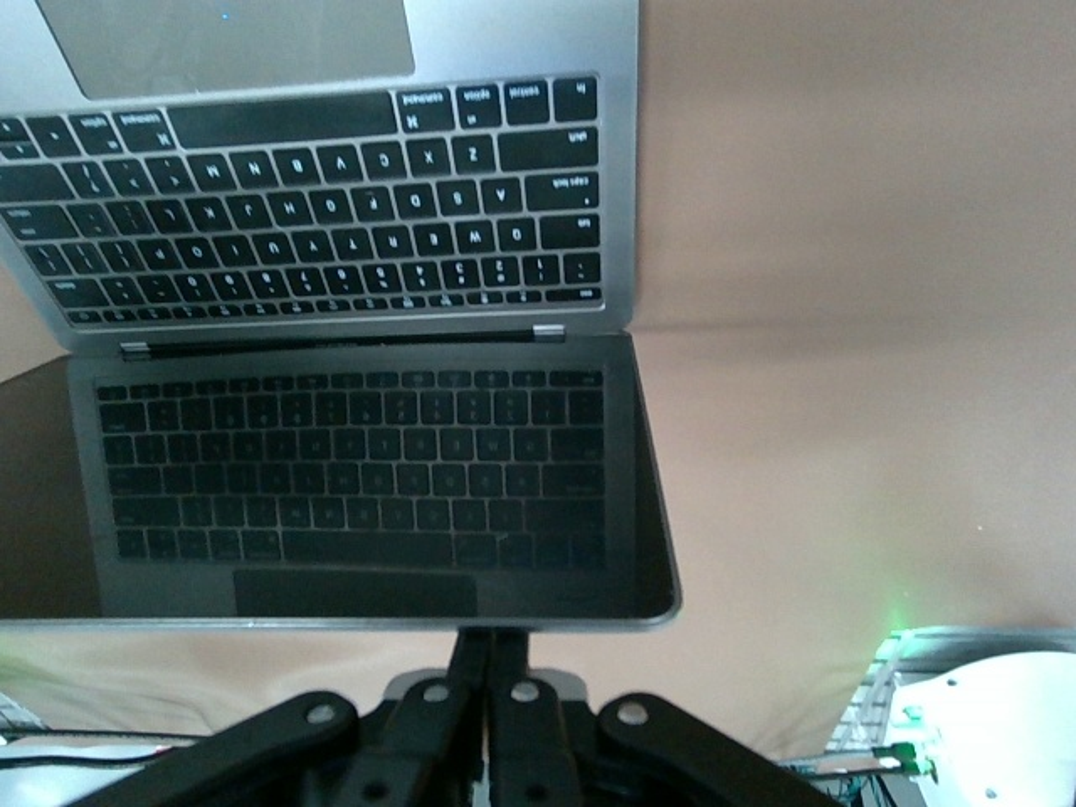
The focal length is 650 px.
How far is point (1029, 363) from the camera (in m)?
0.34
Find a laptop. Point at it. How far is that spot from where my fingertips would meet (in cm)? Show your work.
Where the fingertips would meet: pixel (499, 643), depth: about 16.4 cm
Laptop: pixel (320, 236), depth: about 29.4 cm
Ahead = object depth - fingertip depth = 29.4 - 16.4 = 13.0 cm
Right of the fingertips: about -9.0 cm
Down from the fingertips: about -13.7 cm
Distance = sqrt(ahead^2 + right^2 + down^2) = sqrt(13.0^2 + (-9.0)^2 + (-13.7)^2) = 20.9 cm
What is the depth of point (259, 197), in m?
0.28
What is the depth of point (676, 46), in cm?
24.7
